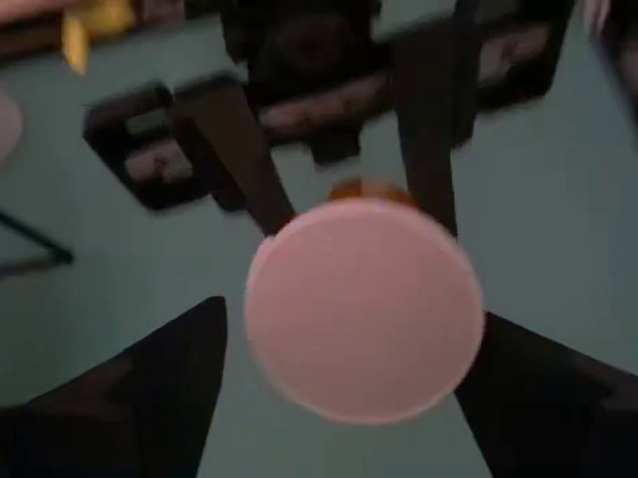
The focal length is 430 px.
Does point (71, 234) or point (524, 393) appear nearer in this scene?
point (524, 393)

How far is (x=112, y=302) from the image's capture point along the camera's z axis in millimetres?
381

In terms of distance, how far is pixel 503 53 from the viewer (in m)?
0.153

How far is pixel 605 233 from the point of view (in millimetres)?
342

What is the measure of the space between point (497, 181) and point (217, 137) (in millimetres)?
285

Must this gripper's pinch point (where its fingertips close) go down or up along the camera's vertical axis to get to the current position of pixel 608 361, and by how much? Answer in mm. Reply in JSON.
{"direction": "down", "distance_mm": 67}

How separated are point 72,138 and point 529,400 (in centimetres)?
49.8

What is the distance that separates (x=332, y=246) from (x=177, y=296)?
1.083 ft

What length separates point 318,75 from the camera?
15.6 centimetres

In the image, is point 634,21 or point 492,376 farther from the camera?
point 634,21

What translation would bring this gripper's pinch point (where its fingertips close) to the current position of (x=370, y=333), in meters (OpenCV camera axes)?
(0.006, -0.003, -0.032)

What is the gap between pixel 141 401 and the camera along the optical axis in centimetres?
6.0

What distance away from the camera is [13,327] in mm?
387

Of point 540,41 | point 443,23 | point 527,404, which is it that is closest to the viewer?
point 527,404

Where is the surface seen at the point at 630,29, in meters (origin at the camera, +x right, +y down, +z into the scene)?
(0.273, -0.184, 0.394)

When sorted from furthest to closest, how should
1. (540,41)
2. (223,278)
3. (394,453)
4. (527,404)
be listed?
1. (223,278)
2. (394,453)
3. (540,41)
4. (527,404)

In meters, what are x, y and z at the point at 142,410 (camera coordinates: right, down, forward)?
(-0.025, 0.025, 0.060)

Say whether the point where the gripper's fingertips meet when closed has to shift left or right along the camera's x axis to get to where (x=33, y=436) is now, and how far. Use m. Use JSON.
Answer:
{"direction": "left", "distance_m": 0.031}

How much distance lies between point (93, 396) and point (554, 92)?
1.413 feet

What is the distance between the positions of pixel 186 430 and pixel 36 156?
0.481 m

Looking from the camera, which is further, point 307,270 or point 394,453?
point 394,453

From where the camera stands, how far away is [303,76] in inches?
6.10

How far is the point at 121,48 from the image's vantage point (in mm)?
473

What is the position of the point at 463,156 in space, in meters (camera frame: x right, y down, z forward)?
(0.123, -0.072, 0.379)

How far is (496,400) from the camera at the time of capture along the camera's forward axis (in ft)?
0.267

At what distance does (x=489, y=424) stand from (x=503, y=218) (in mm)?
300

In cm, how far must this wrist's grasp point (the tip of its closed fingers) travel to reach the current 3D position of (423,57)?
9.1
